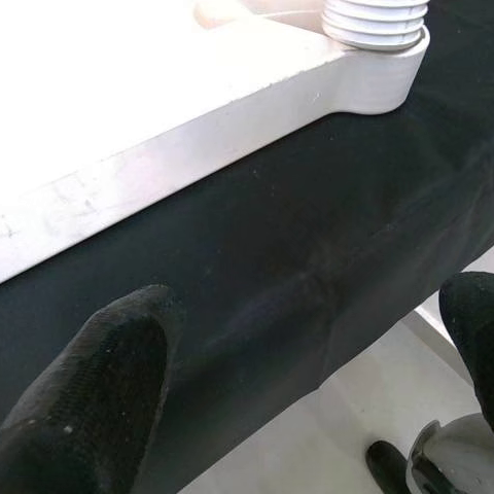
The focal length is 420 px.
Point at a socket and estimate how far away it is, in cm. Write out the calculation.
Location: (378, 40)
Endpoints: (322, 25), (423, 25)
Apparent size = 423 - 322 = 101 px
Physical size ~ 5.2 cm
Depth = focal length * physical size / apparent size = 420 * 5.2 / 101 = 21.6 cm
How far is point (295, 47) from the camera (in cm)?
21.2
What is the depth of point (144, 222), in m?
0.187
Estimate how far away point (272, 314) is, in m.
0.172
